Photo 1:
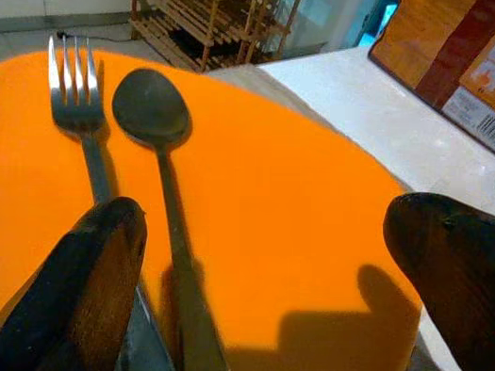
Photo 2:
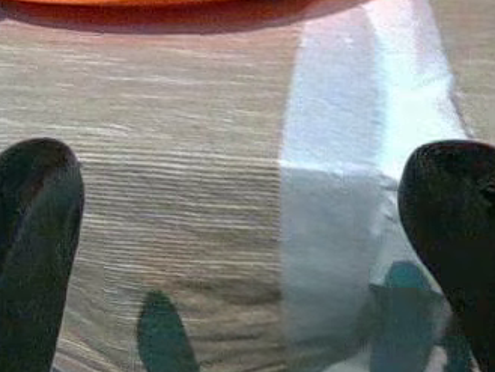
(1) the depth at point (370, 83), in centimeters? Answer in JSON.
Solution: {"answer_cm": 17.7}
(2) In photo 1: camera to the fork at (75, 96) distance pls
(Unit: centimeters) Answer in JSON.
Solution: {"answer_cm": 19.5}
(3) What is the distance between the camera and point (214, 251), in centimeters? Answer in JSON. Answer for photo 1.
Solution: {"answer_cm": 15.8}
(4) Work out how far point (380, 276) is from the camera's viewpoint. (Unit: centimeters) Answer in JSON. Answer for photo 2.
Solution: {"answer_cm": 15.7}
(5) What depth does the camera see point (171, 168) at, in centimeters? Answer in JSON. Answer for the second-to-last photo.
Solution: {"answer_cm": 18.4}
